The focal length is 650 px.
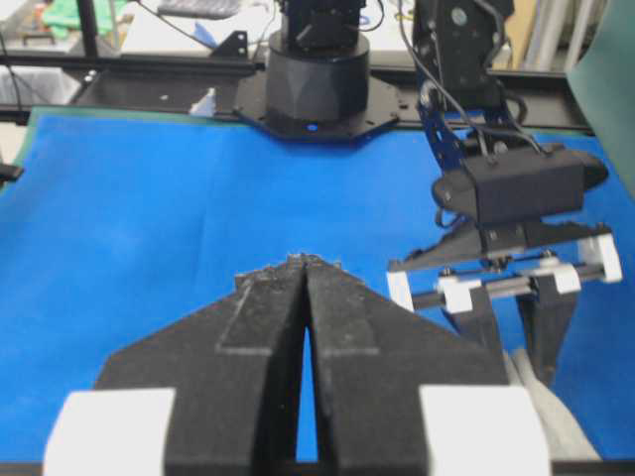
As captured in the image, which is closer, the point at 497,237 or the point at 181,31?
the point at 497,237

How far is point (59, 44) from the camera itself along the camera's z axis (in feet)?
8.597

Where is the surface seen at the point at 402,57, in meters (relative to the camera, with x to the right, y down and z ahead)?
(0.141, -0.301, 1.020)

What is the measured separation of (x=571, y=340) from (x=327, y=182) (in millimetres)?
296

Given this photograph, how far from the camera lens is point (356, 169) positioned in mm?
716

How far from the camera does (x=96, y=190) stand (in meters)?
0.659

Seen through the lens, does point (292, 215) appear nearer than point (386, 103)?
Yes

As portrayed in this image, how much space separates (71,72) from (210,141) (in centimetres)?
29.4

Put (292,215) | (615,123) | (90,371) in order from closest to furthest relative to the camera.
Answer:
(90,371) < (292,215) < (615,123)

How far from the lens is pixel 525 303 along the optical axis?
1.396ft

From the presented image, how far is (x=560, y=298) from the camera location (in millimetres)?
403

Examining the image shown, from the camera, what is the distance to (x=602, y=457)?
17.02 inches

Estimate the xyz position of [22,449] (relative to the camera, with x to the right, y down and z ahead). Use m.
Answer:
(-0.189, 0.131, 0.417)

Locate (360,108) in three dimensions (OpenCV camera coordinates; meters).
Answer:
(0.058, -0.169, 0.785)

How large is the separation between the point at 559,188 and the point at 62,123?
0.604 m

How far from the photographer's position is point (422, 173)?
0.715 meters

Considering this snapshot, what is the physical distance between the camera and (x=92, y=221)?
0.616 m

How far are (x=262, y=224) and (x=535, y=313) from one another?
294mm

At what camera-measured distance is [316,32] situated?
2.353 ft

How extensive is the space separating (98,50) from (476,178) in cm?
70.8

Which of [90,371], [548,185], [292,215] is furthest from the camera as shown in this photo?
[292,215]

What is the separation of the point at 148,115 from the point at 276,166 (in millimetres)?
195

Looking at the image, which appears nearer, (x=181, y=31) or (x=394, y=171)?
(x=394, y=171)
